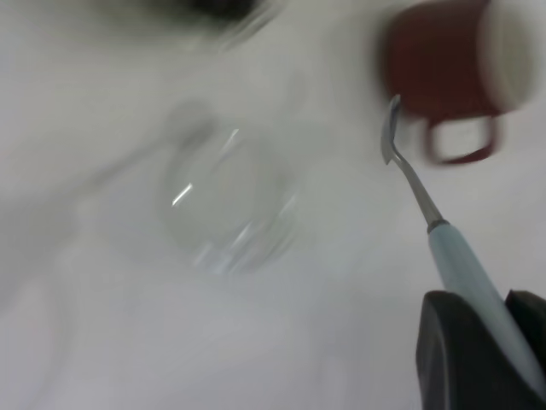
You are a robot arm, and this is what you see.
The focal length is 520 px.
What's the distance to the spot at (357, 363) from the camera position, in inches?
Somewhere near 16.5 in.
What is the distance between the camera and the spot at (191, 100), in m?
Around 0.298 m.
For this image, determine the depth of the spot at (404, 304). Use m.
Close to 0.454 m.
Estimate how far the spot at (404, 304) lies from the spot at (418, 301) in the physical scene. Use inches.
Estimated: 0.8 in.
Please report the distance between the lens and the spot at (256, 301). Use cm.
34.3 cm.
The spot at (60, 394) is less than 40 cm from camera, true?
yes
